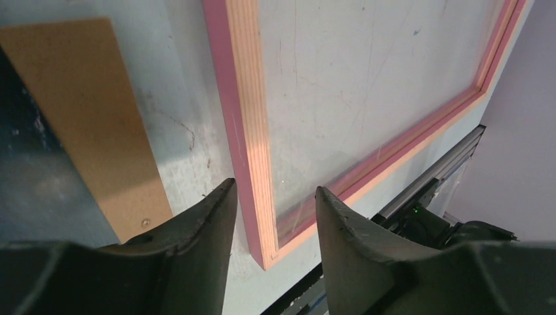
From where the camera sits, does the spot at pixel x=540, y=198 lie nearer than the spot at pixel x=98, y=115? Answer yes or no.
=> no
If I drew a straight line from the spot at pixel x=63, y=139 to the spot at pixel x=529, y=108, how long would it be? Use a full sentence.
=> The direct distance between the spot at pixel x=63, y=139 and the spot at pixel x=529, y=108 works out to 73.5 cm.
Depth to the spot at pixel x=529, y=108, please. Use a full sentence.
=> The spot at pixel x=529, y=108 lies at roughly 55.2 cm from the camera.
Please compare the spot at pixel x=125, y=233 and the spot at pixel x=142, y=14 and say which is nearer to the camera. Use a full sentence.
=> Of the spot at pixel x=125, y=233 and the spot at pixel x=142, y=14, the one in front from the camera's view is the spot at pixel x=142, y=14.
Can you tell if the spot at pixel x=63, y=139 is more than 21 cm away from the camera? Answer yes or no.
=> no
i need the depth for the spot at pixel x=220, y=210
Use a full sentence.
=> The z-distance from the camera to the spot at pixel x=220, y=210 is 10.8 cm.
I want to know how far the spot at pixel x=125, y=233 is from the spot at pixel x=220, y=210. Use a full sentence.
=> From the spot at pixel x=125, y=233 to the spot at pixel x=220, y=210 it is 7.0 cm.
